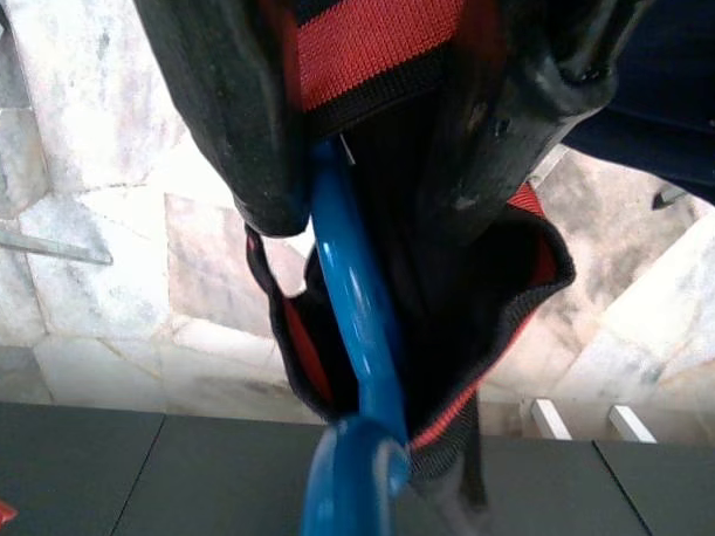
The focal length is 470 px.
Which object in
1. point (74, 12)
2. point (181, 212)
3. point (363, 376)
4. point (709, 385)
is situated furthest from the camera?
point (709, 385)

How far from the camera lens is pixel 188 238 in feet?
2.934

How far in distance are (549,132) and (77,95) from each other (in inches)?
35.84

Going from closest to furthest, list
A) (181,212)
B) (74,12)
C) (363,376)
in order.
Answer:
(363,376)
(74,12)
(181,212)

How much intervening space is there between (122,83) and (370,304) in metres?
0.842

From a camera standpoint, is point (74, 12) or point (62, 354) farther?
point (62, 354)

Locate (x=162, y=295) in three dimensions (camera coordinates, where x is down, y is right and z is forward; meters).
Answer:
(0.055, -0.393, 0.942)

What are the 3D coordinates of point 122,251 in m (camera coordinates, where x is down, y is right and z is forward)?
(-0.033, -0.453, 0.900)

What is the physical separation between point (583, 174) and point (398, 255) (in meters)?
0.888

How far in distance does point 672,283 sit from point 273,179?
1126mm

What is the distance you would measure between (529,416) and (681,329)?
384 mm

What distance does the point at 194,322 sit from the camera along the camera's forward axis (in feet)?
3.184

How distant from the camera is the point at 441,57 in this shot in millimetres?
72

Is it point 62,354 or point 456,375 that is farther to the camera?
point 62,354

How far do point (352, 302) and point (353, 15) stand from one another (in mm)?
51

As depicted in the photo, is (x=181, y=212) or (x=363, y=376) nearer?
(x=363, y=376)

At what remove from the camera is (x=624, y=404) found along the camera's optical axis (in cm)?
111.1

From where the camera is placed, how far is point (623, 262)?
947 millimetres

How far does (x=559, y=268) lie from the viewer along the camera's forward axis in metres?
0.095

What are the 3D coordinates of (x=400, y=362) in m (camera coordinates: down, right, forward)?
(0.019, 0.009, 0.093)

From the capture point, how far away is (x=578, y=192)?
88.1 cm

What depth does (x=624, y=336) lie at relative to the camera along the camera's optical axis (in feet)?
3.361

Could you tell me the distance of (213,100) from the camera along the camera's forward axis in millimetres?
59
